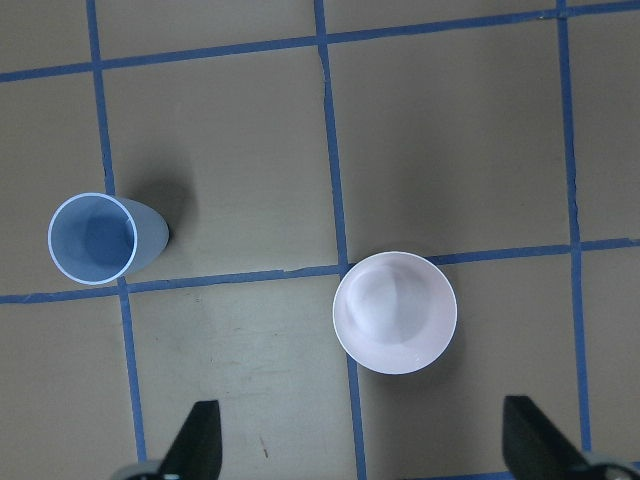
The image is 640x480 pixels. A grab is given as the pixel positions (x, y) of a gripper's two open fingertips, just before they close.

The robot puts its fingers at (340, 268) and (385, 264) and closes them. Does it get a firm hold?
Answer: No

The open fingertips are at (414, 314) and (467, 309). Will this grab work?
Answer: Yes

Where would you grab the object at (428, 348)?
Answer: [[413, 308], [468, 308]]

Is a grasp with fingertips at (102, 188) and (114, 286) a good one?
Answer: Yes

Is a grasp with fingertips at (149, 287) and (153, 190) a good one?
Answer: No

